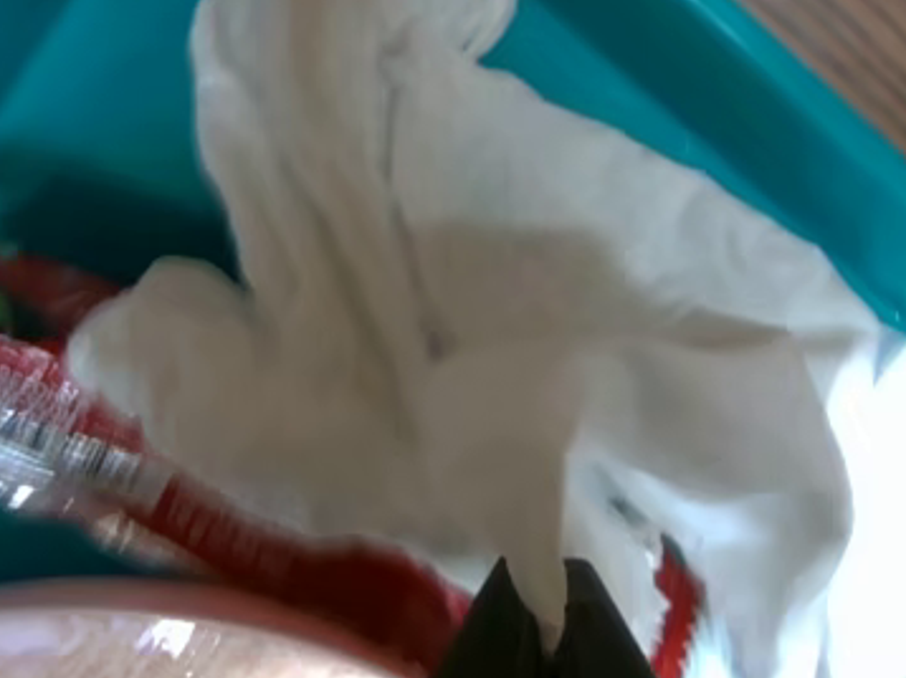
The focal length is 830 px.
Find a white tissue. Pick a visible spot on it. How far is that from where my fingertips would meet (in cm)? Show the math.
Where the fingertips would meet: at (538, 594), depth ≈ 9.5 cm
White tissue: at (699, 406), depth ≈ 12.5 cm
Forward = object depth − fingertip depth = 12.5 − 9.5 = 3.0 cm
Right of the fingertips ≈ 2.4 cm
Down from the fingertips ≈ -1.8 cm
Distance = √(forward² + right² + down²) = √(3.0² + 2.4² + (-1.8)²) = 4.2 cm
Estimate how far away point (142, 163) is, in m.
0.12
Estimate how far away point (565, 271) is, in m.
0.12
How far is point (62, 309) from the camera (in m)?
0.11
